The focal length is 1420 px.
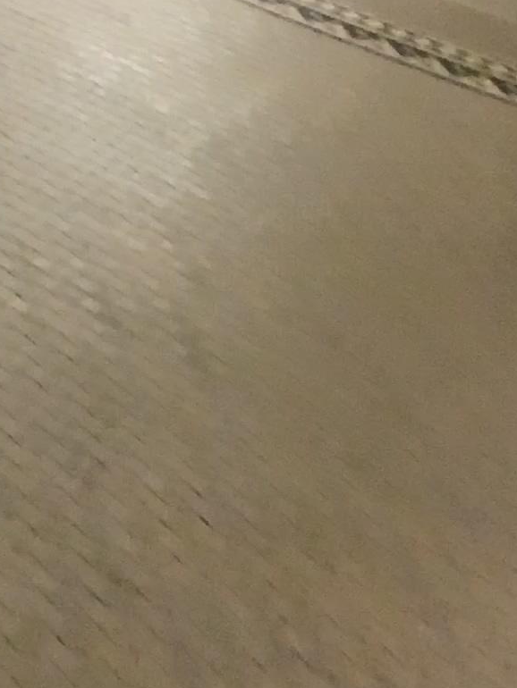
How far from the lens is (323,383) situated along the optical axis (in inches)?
82.4

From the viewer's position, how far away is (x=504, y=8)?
3545 mm

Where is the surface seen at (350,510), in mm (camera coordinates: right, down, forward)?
(117, 214, 1880)

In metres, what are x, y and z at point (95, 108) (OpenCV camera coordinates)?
(-0.31, -0.44, 2.65)

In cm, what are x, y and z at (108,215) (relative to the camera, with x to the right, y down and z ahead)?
(-25, -21, 234)

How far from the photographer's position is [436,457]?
2.01m

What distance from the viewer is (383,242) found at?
2.47 m

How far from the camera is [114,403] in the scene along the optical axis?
1.95m

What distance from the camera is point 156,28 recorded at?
3012 mm

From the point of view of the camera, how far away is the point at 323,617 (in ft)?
5.62

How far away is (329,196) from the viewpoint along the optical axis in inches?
101

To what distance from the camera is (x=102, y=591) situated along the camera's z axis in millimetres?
1666
